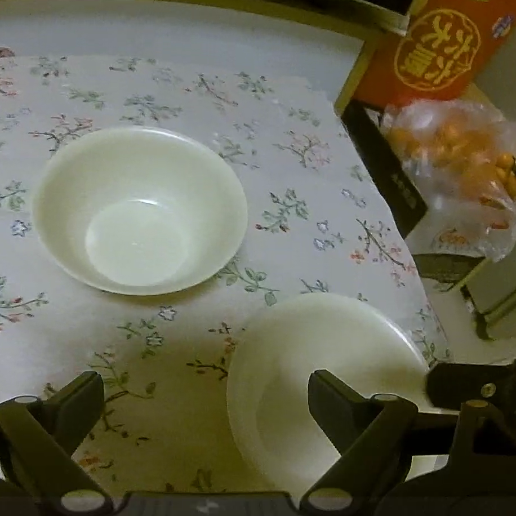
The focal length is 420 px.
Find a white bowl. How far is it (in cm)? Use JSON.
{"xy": [135, 208], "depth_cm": 25.7}
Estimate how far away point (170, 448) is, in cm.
18.7
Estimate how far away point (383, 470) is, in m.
0.067
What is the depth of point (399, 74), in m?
0.548
